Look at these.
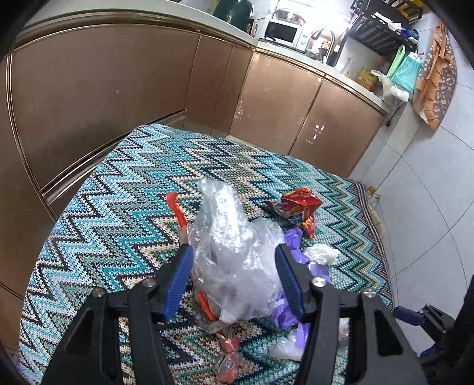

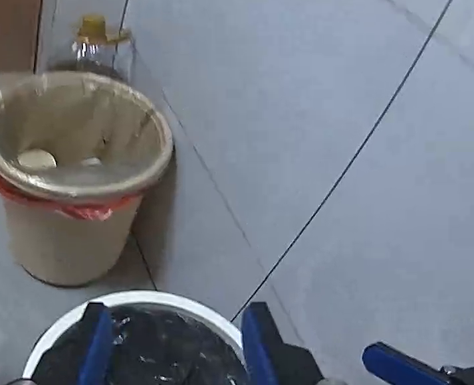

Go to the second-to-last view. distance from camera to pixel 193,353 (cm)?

12.7 cm

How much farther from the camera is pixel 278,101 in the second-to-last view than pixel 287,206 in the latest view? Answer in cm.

60.1 cm

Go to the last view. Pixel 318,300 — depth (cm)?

37.6 cm

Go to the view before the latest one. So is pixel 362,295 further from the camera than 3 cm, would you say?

yes

